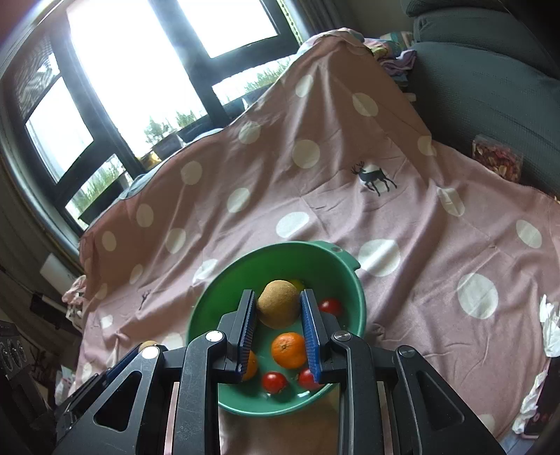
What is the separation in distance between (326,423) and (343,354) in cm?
17.0

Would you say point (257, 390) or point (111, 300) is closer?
point (257, 390)

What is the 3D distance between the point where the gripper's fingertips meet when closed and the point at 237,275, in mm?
174

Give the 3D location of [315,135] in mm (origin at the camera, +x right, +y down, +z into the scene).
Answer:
(85, -247, 464)

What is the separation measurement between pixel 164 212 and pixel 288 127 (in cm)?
42.1

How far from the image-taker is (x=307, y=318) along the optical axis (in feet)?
0.309

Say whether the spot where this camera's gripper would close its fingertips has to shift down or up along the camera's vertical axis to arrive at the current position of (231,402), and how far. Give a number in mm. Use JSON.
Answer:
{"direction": "down", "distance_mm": 124}

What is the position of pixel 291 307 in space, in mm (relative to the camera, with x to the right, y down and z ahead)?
(7, 37, 114)

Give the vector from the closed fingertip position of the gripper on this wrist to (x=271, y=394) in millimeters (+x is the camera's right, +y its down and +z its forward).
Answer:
(-10, 145, 77)

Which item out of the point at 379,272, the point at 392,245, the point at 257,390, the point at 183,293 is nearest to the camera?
the point at 257,390

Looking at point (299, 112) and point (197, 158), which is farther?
point (197, 158)

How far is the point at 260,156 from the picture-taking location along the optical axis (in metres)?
0.529

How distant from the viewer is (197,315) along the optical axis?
25.3 centimetres

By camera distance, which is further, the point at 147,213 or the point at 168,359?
the point at 147,213

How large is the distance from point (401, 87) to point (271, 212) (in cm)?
51.1

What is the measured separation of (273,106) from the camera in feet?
1.680

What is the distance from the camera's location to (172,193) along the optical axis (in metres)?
0.561

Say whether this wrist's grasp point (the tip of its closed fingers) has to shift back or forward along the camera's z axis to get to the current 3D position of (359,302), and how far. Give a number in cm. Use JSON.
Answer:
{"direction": "forward", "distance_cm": 4.9}

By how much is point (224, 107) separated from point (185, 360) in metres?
1.315

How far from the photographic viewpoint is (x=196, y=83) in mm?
884

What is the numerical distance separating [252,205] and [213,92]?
911 millimetres

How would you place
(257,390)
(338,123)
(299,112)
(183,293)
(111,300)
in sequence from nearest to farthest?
1. (257,390)
2. (183,293)
3. (338,123)
4. (299,112)
5. (111,300)

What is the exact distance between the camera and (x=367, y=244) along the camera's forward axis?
31.5cm

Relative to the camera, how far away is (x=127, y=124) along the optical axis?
0.912m

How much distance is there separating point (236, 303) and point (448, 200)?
40.3 cm

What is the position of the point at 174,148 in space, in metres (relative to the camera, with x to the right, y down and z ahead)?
(-0.659, -0.579, 1.156)

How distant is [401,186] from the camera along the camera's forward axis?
376 mm
